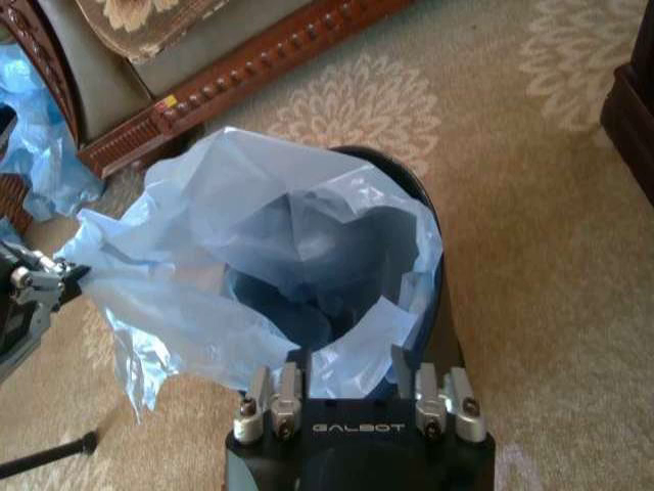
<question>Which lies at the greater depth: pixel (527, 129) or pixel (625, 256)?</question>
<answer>Pixel (527, 129)</answer>
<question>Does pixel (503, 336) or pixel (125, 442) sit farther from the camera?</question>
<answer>Pixel (125, 442)</answer>
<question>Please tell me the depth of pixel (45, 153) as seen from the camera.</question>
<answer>97.4 centimetres</answer>
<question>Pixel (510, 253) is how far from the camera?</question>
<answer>50.3 centimetres</answer>
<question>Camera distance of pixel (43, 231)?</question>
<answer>112.9 centimetres</answer>
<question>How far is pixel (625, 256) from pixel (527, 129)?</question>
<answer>21.6 centimetres</answer>
